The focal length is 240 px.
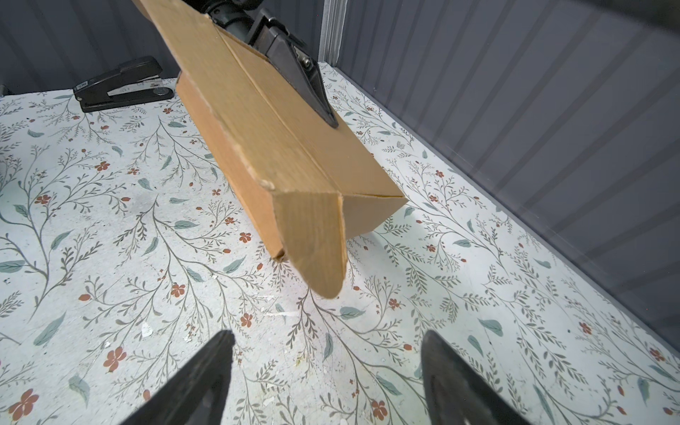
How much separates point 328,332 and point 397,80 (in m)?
0.58

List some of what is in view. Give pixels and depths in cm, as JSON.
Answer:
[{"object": "black stapler", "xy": [121, 86], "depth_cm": 45.0}]

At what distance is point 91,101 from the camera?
43.7 centimetres

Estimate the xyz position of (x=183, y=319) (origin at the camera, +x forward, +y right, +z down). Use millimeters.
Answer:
(264, -158, 116)

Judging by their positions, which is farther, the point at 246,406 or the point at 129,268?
the point at 129,268

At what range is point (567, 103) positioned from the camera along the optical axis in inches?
14.53

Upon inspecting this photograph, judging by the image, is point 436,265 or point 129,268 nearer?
point 129,268

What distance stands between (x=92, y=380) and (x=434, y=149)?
2.175 ft

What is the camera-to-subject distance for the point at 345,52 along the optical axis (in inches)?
28.80

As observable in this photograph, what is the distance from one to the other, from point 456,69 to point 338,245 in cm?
53.3

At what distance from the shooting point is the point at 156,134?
0.43 meters

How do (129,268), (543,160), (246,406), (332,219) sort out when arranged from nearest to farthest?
(332,219) → (246,406) → (129,268) → (543,160)

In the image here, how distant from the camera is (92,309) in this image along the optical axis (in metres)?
0.26

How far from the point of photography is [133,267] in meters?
0.29

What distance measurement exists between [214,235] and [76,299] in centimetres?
14.8

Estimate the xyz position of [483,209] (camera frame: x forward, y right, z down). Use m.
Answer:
(0.446, 0.292, 0.005)

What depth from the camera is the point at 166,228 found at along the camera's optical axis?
32.5cm

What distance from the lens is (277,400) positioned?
23.4 centimetres
